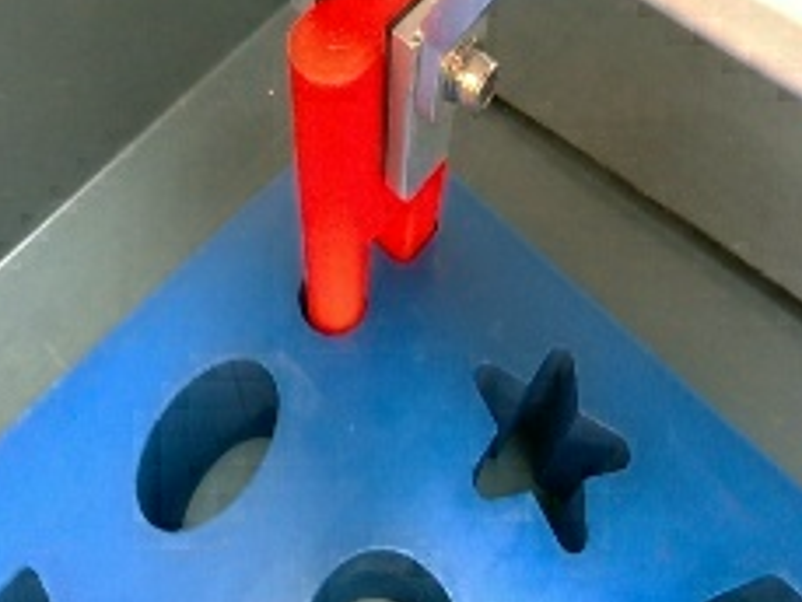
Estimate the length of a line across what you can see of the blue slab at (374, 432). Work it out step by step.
Actual span ≈ 20.9 cm
Opposite edges: (8, 432), (733, 432)
Span in pixels = 733 - 8 = 725 px
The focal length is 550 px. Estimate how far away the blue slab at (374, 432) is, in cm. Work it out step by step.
Distance = focal length * actual span / span in pixels = 550 * 20.9 / 725 = 15.9 cm
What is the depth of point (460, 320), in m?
0.173
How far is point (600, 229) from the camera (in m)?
0.251
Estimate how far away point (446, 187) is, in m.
0.198
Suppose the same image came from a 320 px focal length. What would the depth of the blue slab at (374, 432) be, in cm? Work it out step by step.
Distance = focal length * actual span / span in pixels = 320 * 20.9 / 725 = 9.2 cm
